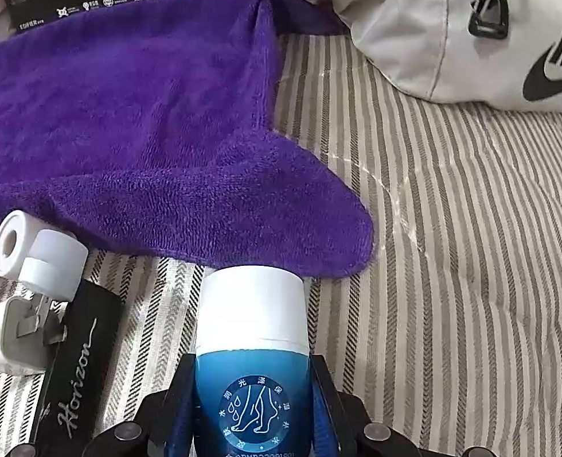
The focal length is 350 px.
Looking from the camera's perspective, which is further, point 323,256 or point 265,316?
point 323,256

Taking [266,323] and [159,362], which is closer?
[266,323]

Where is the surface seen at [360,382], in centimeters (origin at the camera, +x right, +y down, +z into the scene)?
(3.0, 5.5, 11.9)

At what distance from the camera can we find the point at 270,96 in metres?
0.153

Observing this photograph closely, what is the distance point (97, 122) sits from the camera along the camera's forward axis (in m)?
0.190

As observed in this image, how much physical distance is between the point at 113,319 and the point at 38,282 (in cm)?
3.6

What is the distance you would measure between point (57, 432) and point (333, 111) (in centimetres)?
21.0

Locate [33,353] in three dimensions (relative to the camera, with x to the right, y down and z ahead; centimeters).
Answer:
(-8.9, 4.3, 9.9)

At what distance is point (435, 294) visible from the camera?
13.9 centimetres

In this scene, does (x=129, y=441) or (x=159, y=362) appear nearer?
(x=129, y=441)

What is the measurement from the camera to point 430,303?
13.7 cm

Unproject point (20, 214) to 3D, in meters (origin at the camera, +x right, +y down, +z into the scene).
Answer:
(-0.105, -0.009, 0.115)

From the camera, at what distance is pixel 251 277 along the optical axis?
0.103 metres

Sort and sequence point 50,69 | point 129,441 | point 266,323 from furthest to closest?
1. point 50,69
2. point 266,323
3. point 129,441

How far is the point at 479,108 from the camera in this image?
218 millimetres

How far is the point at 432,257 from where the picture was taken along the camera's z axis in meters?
0.150

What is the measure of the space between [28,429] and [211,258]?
0.108 m

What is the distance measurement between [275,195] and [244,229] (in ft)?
0.057

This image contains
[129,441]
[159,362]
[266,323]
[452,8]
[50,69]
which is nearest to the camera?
[129,441]

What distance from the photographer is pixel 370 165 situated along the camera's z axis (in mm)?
179

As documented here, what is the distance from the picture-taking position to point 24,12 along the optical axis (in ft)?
0.930

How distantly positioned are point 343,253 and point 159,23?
23.8 centimetres

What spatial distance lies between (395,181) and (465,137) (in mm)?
72
